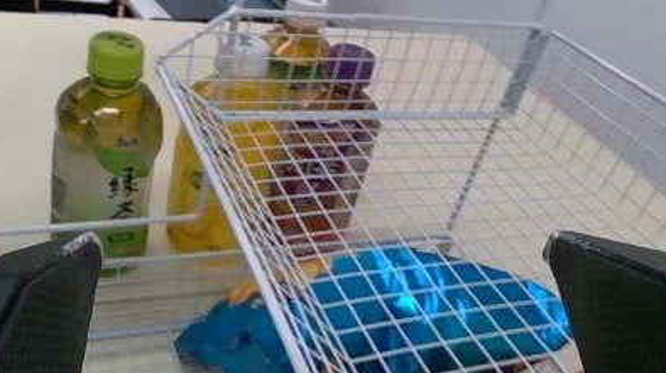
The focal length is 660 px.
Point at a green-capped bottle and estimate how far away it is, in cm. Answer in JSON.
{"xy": [109, 139], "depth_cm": 35.7}
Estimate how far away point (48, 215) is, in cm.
44.5
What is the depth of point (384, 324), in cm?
28.4
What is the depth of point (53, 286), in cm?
8.1
